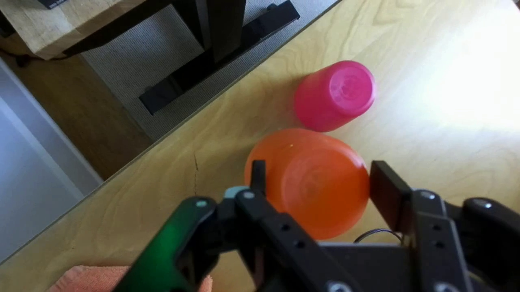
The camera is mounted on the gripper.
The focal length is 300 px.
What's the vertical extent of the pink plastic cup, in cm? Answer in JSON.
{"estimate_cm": 8.5}
